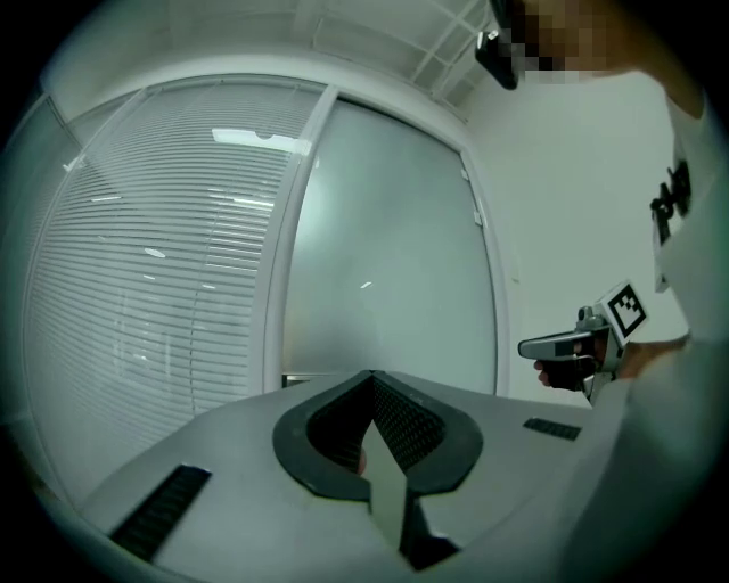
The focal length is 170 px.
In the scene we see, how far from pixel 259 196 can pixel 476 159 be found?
52.17 inches

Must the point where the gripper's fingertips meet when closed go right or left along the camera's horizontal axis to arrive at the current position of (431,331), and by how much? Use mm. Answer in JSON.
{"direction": "right", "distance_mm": 214}

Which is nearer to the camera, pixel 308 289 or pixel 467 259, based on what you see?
pixel 308 289

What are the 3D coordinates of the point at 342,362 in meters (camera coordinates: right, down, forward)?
(-0.063, 0.197, 0.437)

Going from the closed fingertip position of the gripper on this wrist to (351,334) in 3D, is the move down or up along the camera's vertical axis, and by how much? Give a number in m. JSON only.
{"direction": "down", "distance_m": 0.070}

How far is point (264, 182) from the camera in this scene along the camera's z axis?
39.8 cm

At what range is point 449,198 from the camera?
714 mm

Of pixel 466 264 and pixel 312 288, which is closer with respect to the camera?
pixel 312 288

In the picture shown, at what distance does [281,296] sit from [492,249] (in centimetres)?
91.7

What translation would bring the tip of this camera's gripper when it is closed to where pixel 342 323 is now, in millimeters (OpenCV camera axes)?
(-72, 41, 345)

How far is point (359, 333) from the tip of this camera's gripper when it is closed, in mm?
365

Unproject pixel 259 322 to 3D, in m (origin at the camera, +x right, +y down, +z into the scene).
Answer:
(-0.241, 0.076, 0.348)

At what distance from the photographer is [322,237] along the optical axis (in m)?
0.471

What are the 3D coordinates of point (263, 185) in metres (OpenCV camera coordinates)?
(-0.286, -0.292, 0.396)

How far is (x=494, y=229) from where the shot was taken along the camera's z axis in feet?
2.521

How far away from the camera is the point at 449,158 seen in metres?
0.801

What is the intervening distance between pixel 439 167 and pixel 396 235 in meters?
0.545

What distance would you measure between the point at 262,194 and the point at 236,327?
0.352 metres

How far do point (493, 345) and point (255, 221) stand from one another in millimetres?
1019

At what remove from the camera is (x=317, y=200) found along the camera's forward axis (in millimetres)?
481

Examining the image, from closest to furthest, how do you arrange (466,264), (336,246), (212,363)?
(212,363), (336,246), (466,264)

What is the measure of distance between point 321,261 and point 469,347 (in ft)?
2.120

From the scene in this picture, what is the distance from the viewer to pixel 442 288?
1.975 ft

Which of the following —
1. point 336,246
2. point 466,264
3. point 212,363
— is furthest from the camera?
point 466,264

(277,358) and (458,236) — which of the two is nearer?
(277,358)

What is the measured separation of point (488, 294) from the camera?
0.703 metres

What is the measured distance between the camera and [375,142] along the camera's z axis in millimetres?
610
